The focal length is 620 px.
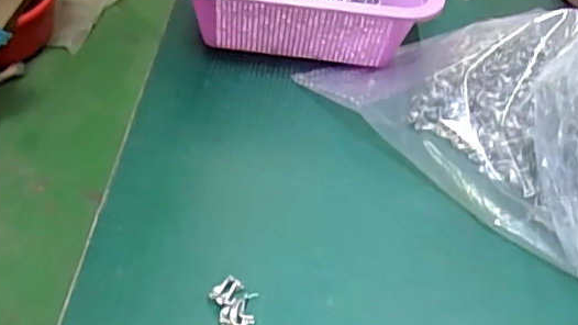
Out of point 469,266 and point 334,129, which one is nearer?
point 469,266

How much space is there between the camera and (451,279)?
0.409 meters

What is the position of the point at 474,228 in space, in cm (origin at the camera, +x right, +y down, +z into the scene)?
(12.8, 4.6, 43.9)

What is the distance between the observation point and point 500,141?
0.484m

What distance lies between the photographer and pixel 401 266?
16.21 inches

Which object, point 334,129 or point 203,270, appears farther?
point 334,129

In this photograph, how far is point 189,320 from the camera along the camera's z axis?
1.203 feet

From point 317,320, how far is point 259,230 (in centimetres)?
7.2

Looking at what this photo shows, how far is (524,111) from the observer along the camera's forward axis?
470mm

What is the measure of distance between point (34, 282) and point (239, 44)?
31.89 inches

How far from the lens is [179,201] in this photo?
426 millimetres

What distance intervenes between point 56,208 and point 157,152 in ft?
2.995

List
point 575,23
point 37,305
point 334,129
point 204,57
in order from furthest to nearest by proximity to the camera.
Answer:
point 37,305
point 204,57
point 334,129
point 575,23

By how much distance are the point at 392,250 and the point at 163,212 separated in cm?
15.6

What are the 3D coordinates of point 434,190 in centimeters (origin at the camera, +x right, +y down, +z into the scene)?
(10.6, 2.0, 45.9)

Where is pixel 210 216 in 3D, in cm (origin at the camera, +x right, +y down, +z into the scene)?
(-5.4, 3.7, 42.1)

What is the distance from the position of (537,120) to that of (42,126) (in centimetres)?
122.7

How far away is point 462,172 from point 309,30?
182mm

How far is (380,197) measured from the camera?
44.8cm

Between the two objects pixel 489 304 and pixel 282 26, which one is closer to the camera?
pixel 489 304

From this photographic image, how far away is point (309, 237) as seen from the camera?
0.421 metres

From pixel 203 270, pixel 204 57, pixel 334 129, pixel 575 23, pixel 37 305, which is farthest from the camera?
pixel 37 305

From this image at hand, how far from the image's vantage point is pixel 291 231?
421 millimetres
